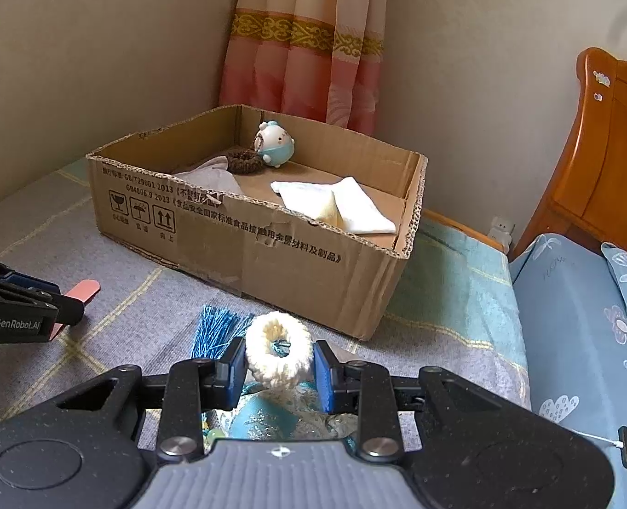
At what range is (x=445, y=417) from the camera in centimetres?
6.5

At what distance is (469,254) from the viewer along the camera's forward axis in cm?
36.9

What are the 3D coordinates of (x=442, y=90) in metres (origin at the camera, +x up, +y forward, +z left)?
(0.501, 0.913, -0.405)

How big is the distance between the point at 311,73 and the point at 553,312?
0.751 m

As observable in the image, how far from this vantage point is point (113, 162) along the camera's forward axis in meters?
0.218

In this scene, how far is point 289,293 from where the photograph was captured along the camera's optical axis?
0.225 metres

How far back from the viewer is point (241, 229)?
21.0 centimetres

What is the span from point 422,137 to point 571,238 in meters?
0.570

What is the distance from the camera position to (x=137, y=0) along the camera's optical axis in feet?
1.184

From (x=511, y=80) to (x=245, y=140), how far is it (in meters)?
0.883

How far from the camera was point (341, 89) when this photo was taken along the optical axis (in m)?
0.675

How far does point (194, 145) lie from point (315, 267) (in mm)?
245

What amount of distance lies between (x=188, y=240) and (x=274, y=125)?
0.219 m

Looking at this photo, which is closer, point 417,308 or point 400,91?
point 417,308

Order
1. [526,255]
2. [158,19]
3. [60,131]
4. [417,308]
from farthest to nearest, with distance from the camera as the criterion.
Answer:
[526,255] > [158,19] > [60,131] > [417,308]

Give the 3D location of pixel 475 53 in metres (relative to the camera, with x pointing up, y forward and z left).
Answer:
(0.604, 0.815, -0.501)

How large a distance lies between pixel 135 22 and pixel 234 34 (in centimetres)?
27.8

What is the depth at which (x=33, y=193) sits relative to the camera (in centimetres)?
29.4

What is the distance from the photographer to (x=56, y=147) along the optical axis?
0.348 meters

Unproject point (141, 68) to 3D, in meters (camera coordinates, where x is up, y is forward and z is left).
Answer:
(0.310, 0.448, 0.272)

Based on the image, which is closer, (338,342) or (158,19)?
(338,342)

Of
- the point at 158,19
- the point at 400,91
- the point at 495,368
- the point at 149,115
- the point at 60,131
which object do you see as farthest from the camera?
the point at 400,91
